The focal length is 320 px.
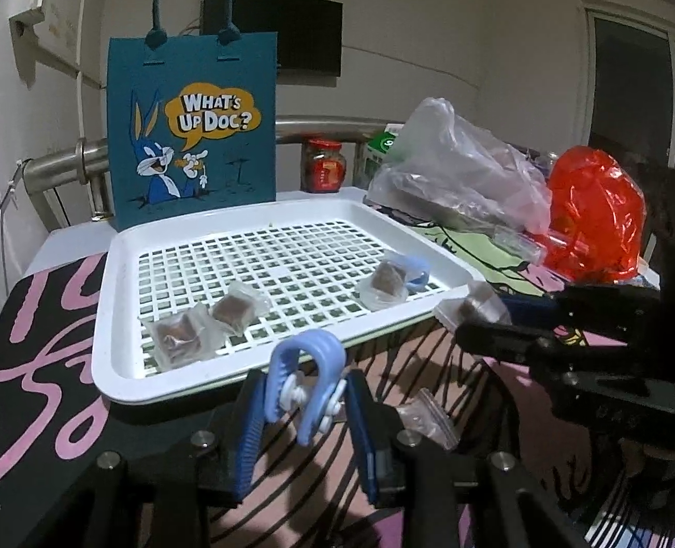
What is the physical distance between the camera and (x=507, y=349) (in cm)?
13.3

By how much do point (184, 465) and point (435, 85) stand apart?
93.80 inches

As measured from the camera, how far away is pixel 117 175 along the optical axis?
34.7 cm

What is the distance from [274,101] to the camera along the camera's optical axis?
1.408 ft

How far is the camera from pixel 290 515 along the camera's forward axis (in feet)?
0.387

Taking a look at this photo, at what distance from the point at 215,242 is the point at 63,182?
0.332m

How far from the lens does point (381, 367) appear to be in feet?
0.703

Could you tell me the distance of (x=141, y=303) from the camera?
0.748 ft

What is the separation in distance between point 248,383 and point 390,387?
0.406ft

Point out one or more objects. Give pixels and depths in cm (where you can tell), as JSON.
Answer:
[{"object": "teal cartoon tote bag", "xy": [193, 137], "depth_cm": 39.9}, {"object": "red bag", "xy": [594, 216]}, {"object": "white slotted tray", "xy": [113, 308], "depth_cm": 18.2}, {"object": "blue clip", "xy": [327, 358], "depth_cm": 10.2}]

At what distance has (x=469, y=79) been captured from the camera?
195.8 centimetres

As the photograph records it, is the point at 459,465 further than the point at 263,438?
No

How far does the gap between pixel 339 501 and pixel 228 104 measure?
48.3 cm

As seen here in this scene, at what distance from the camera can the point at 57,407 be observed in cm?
13.4

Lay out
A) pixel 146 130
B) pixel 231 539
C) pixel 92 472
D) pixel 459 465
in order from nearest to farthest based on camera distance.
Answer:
pixel 92 472
pixel 459 465
pixel 231 539
pixel 146 130

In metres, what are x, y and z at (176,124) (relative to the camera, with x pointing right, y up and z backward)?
(-0.222, 0.219, -0.377)

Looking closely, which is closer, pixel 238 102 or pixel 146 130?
pixel 146 130

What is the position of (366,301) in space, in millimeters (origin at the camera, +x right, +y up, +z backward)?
(23, -22, -251)
